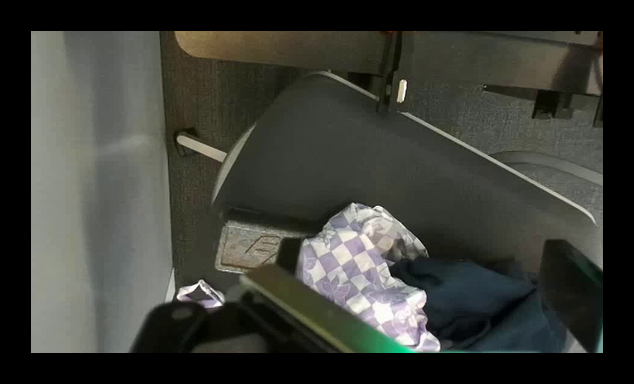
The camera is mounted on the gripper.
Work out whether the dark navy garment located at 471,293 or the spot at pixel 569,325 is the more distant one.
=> The dark navy garment located at 471,293.
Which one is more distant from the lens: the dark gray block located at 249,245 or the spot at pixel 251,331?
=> The dark gray block located at 249,245.
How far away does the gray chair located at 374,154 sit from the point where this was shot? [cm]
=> 40.5 cm.
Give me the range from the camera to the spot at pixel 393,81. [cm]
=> 36.6 cm.
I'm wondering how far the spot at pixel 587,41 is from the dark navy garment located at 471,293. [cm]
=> 26.3 cm.
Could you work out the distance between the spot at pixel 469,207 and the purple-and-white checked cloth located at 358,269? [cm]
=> 13.3 cm.
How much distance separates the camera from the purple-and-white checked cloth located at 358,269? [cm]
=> 39.1 cm.
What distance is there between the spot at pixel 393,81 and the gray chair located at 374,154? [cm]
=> 7.0 cm.
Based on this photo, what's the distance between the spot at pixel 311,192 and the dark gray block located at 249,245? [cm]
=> 7.3 cm.
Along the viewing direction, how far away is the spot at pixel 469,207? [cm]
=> 43.5 cm.
